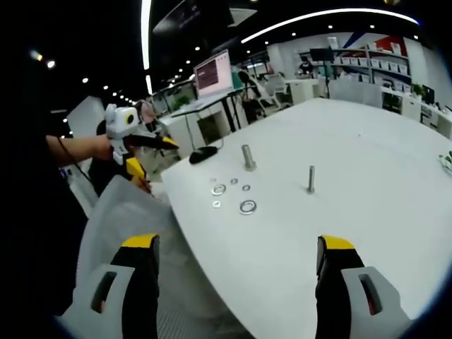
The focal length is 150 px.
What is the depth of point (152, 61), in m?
3.276
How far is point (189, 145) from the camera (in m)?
2.140
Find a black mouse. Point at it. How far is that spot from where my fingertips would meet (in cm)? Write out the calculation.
Where the fingertips would meet: at (236, 241), depth ≈ 12.5 cm
Black mouse: at (203, 153), depth ≈ 52.3 cm
Ahead = object depth - fingertip depth = 52.3 - 12.5 = 39.8 cm
Right of the fingertips ≈ -10.6 cm
Down from the fingertips ≈ -12.9 cm
Total distance = √(ahead² + right² + down²) = √(39.8² + (-10.6)² + (-12.9)²) = 43.2 cm
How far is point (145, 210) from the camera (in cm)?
28.8
